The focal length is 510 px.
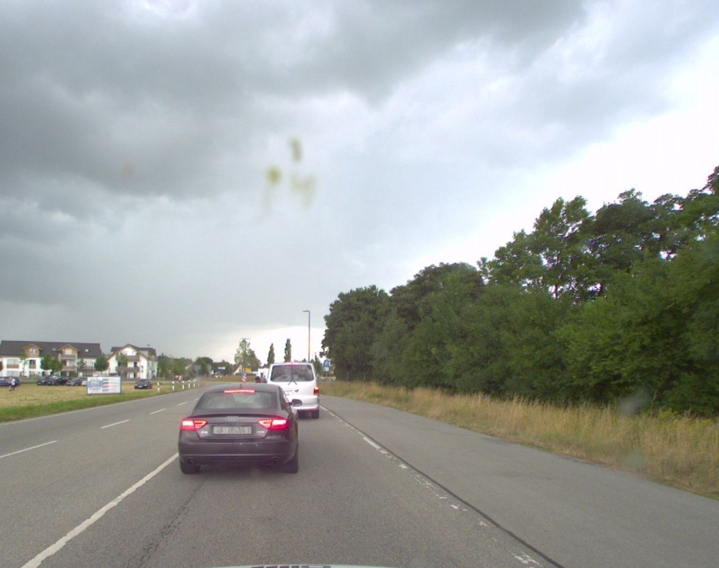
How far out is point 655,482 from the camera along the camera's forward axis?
26.3ft

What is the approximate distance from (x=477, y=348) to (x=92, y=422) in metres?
19.4

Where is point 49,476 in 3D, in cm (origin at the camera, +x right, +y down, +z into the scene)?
(-471, 285, 674)

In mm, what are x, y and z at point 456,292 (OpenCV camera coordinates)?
(5609, 683, 32200)

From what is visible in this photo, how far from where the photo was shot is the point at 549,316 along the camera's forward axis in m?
22.8

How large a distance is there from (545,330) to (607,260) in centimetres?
1646

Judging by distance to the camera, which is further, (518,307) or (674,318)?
(518,307)

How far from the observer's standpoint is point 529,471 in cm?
836

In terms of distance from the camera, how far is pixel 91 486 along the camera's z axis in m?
6.17

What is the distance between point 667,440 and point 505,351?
15858 millimetres

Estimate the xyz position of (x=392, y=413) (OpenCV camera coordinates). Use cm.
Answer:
(131, 532, 2081)

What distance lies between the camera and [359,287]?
3183 inches

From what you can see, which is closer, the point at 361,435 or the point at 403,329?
the point at 361,435

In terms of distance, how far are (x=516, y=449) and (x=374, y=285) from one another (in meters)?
61.9

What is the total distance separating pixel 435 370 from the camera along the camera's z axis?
100 feet

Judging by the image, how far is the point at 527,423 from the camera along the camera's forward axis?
46.5 feet

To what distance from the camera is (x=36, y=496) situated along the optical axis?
5.62 m

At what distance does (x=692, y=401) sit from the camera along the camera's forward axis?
16.5m

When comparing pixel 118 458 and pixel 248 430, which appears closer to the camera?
pixel 248 430

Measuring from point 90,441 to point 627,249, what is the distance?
31.9m

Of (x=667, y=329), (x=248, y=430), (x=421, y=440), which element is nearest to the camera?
(x=248, y=430)

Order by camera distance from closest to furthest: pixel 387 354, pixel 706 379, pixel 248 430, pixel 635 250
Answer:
pixel 248 430 < pixel 706 379 < pixel 635 250 < pixel 387 354

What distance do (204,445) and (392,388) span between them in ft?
91.8
